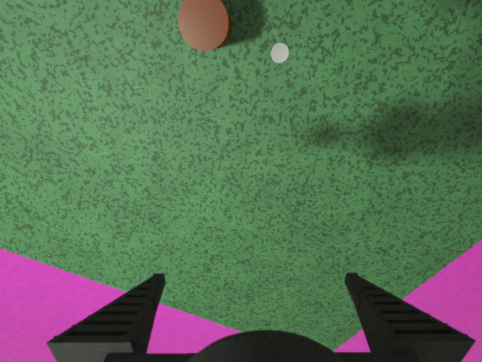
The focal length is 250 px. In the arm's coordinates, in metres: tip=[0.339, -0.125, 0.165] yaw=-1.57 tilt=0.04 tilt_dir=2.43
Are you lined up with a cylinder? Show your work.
Cylinder: pixel (205, 23)
Going straight down, the gripper lands at: (249, 138)
Offset right in the picture ≈ -0.046 m
Offset up in the picture ≈ 0.141 m
Picture right, in the arm's axes = (cos(yaw), sin(yaw)) = (cos(-1.57), sin(-1.57)) = (0.001, -1.000)
Picture up, in the arm's axes = (-sin(yaw), cos(yaw)) = (1.000, 0.001)
Move = offset right · picture right + offset up · picture up = -0.046 · (0.001, -1.000) + 0.141 · (1.000, 0.001) = (0.141, 0.046) m
Target = tip + move = (0.339, -0.125) + (0.141, 0.046) = (0.480, -0.079) m
Length of the move = √(0.141² + 0.046²) = 0.148 m
Lined up (within 0.02 m)? 0.148 ≥ 0.02, so no
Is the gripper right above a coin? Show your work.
Coin: pixel (279, 53)
Going straight down, the gripper lands at: (249, 138)
Offset right in the picture ≈ 0.036 m
Offset up in the picture ≈ 0.114 m
Picture right, in the arm's axes = (cos(yaw), sin(yaw)) = (cos(-1.57), sin(-1.57)) = (0.001, -1.000)
Picture up, in the arm's axes = (-sin(yaw), cos(yaw)) = (1.000, 0.001)
Move = offset right · picture right + offset up · picture up = 0.036 · (0.001, -1.000) + 0.114 · (1.000, 0.001) = (0.114, -0.036) m
Target = tip + move = (0.339, -0.125) + (0.114, -0.036) = (0.453, -0.161) m
Length of the move = √(0.114² + (-0.036)²) = 0.120 m
Lined up (within 0.02 m)? 0.120 ≥ 0.02, so no
